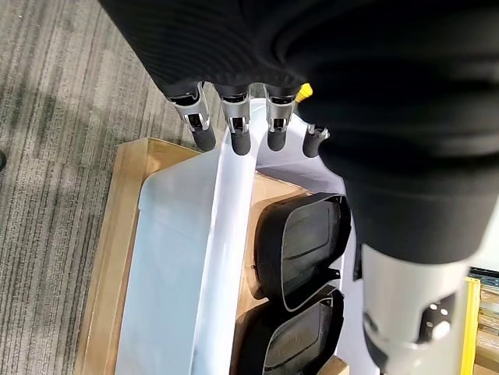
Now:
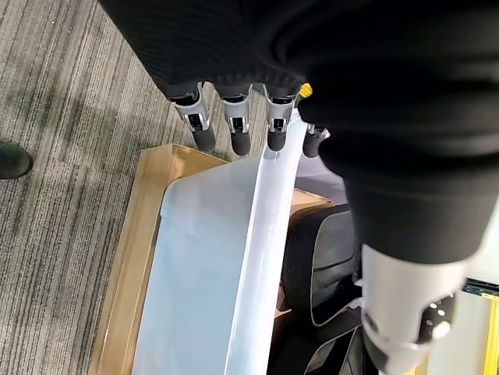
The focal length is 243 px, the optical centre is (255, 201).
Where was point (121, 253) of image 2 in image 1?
[102, 248]
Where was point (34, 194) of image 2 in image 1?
[9, 192]
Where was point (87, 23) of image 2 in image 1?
[57, 17]
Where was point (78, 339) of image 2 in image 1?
[62, 335]
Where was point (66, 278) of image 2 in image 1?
[47, 275]
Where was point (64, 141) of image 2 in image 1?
[37, 137]
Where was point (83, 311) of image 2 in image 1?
[67, 307]
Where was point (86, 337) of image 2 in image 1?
[70, 332]
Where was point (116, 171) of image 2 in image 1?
[93, 166]
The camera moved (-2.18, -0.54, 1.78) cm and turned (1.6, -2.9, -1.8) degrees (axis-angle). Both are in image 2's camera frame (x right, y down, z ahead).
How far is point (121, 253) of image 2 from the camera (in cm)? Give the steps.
Same point in image 1: (102, 248)
Lens distortion: small
With the camera's turn undone = (102, 248) rotated by (-1.6, 2.9, 1.8) degrees = (116, 249)
Shift in x = 116 − 121 = -5 px, too small to triangulate
Depth by eye ≈ 60.5 cm
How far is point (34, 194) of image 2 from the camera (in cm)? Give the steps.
Same point in image 1: (9, 192)
Lens distortion: small
With the camera's turn undone = (9, 192) rotated by (-1.6, 2.9, 1.8) degrees = (33, 192)
Shift in y = 192 − 194 = -2 px, too small to triangulate
Depth by eye ≈ 55.0 cm
